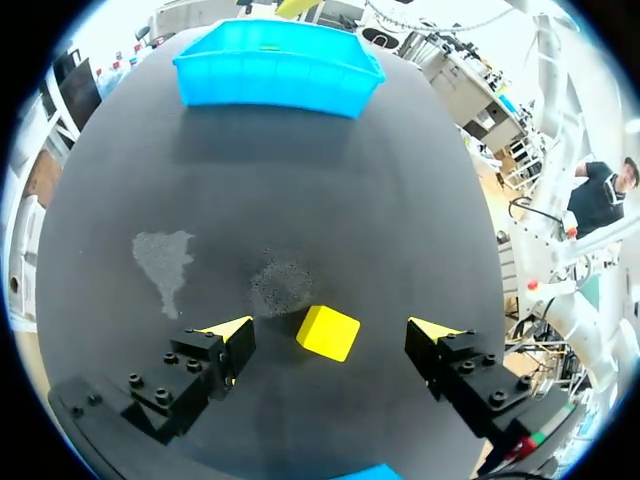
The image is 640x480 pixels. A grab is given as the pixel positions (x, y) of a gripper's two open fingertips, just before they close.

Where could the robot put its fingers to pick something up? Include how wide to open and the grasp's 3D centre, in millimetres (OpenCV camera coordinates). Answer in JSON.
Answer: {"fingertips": [[312, 282], [335, 374]], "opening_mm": 74, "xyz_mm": [-4, 63, 145]}

